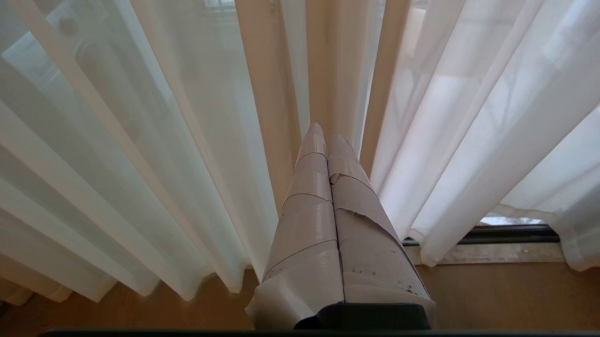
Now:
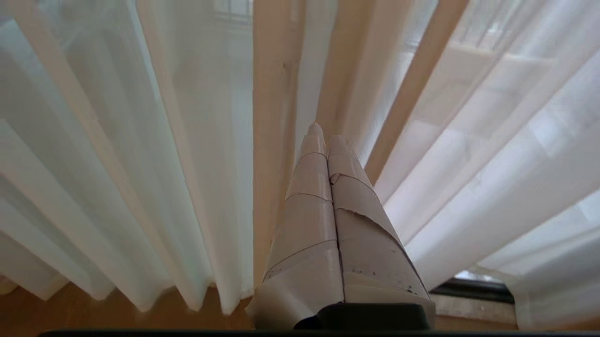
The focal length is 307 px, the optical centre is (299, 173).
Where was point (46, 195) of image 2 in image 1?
[76, 190]
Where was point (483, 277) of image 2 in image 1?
[522, 219]
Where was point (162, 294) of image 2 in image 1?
[204, 281]
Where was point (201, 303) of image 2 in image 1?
[241, 285]
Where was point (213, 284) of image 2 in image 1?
[250, 266]
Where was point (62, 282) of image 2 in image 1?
[110, 283]
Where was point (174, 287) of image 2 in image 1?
[214, 273]
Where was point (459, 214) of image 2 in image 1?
[481, 146]
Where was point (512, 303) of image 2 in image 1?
[557, 241]
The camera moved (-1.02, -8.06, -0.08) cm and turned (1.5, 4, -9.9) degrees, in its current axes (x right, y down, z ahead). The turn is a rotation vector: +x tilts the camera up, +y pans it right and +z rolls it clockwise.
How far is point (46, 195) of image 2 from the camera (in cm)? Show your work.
Match in image 1: (76, 190)
Lens distortion: small
Without the rotation = (76, 190) rotated by (-1.5, -4, 9.9) degrees = (41, 156)
Disparity in y = 156 - 195 = -39 px
Pixels from centre = 156 - 173 = -17 px
Depth = (focal length * move down - pixels from centre * move ahead) / disparity = (307 * (-8.06) - (-17) * (-0.08)) / (-39) = (-2474.42 - 1.36) / (-39) = -2475.78 / (-39) = 63.5 cm
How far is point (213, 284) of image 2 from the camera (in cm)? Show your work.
Match in image 1: (250, 266)
Lens distortion: small
Without the rotation = (250, 266) rotated by (-1.5, -4, 9.9) degrees = (211, 264)
Disparity in y = 264 - 284 = -20 px
Pixels from centre = 264 - 173 = 91 px
Depth = (focal length * move down - pixels from centre * move ahead) / disparity = (307 * (-8.06) - 91 * (-0.08)) / (-20) = (-2474.42 - (-7.28)) / (-20) = -2467.14 / (-20) = 123.4 cm
